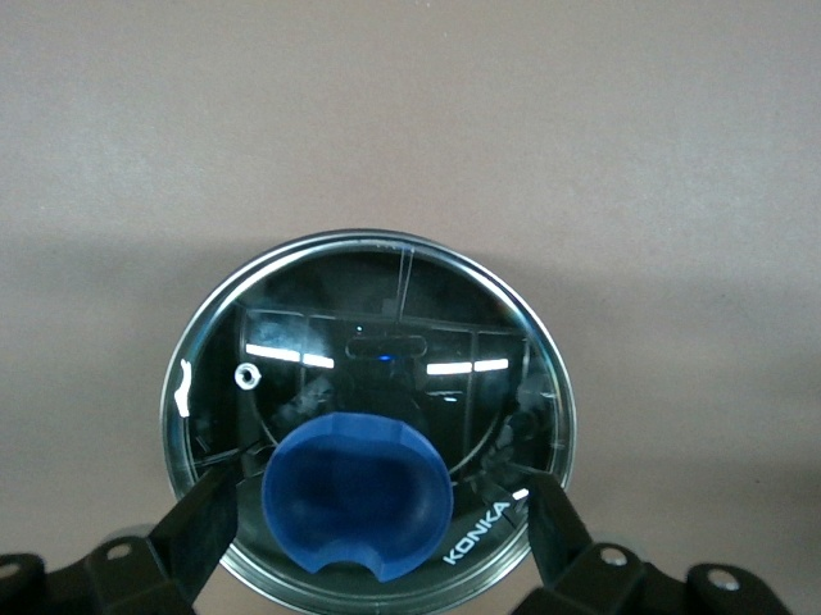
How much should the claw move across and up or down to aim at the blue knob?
left: 8 millimeters; up: 4 millimeters
